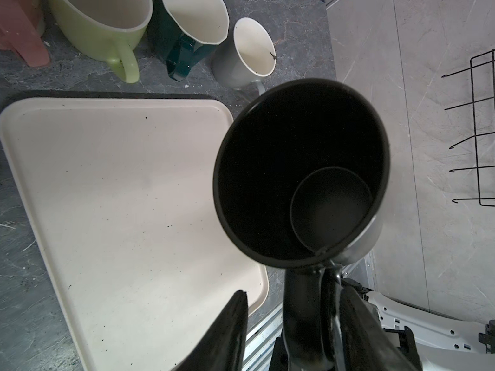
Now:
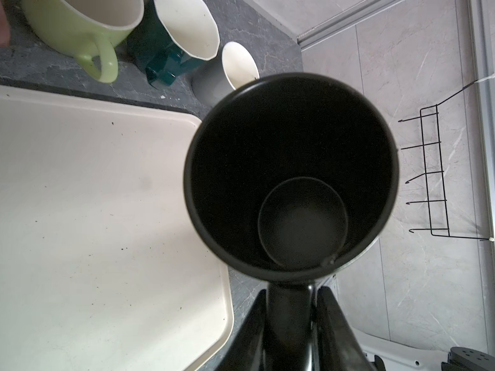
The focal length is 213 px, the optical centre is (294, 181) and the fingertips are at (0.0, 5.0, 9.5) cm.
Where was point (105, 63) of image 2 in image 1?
[127, 66]
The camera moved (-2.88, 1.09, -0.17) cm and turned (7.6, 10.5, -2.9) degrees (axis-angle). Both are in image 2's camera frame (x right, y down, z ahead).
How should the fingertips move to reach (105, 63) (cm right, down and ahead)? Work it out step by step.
Same point in image 1: (127, 66)
Lens distortion: small
Without the rotation = (127, 66) rotated by (-7.6, -10.5, 2.9) degrees = (75, 74)
Shift in x = 75 − 105 = -30 px
Pixels from centre = 75 − 294 = -219 px
Depth = (focal length × move right − pixels from centre × move ahead) / shift = (213 × (-2.88) − (-219) × (-0.17)) / (-30) = (-613.44 − 37.23) / (-30) = -650.67 / (-30) = 21.7 cm
Right of the camera ≈ -19.3 cm
Down from the camera ≈ -11.2 cm
From the fingertips = (right, down, depth) − fingertips = (-19.3, -11.2, 21.7) − (0.0, 5.0, 9.5) = (-19.3, -16.2, 12.2) cm
If I closed now, would that point be between the fingertips? no
